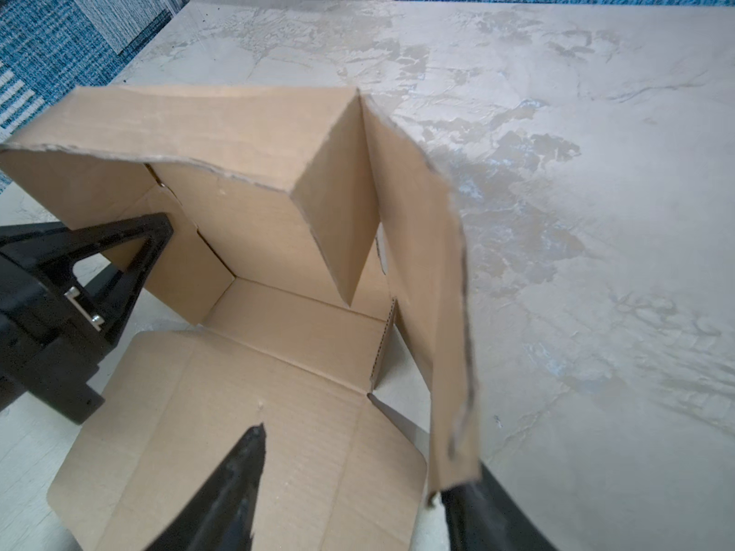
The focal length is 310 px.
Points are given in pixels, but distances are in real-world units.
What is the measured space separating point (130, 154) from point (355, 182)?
0.246 feet

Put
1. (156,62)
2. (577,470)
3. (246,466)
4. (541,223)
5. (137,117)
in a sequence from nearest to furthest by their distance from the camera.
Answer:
(246,466), (137,117), (577,470), (541,223), (156,62)

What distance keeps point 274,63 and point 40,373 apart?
398 millimetres

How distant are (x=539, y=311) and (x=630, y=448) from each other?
0.258ft

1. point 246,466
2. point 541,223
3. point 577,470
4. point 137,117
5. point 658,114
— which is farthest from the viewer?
point 658,114

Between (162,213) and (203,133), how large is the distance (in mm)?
121

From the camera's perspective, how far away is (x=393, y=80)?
0.332 meters

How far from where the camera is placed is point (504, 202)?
0.813 feet

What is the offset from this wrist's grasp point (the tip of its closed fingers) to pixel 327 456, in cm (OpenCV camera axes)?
(-1.9, 5.6, 9.9)

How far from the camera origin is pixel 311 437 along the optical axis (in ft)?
0.652

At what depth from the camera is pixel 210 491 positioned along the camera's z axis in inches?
2.66

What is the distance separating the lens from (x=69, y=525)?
0.193 m

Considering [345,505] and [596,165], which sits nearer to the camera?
[345,505]

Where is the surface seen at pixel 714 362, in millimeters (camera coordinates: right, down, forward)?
(192, 45, 185)

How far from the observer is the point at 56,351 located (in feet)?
0.401

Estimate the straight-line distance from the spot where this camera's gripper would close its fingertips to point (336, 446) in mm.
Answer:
114

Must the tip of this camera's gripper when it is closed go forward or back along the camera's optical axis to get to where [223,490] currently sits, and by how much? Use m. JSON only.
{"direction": "back", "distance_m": 0.027}

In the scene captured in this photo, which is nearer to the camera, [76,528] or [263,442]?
[263,442]

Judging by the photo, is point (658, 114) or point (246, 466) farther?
point (658, 114)

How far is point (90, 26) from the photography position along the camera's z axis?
1.571 ft

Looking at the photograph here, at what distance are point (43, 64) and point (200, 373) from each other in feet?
1.882

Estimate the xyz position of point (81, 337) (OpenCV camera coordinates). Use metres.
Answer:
(-0.145, 0.029, 0.149)

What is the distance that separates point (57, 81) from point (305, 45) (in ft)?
1.379

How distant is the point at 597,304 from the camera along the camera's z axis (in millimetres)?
207

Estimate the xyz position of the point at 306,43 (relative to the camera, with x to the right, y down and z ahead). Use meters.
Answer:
(-0.080, -0.281, 0.393)

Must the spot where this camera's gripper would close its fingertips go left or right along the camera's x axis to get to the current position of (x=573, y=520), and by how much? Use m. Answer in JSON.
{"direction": "right", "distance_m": 0.111}

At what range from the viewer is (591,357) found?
195 mm
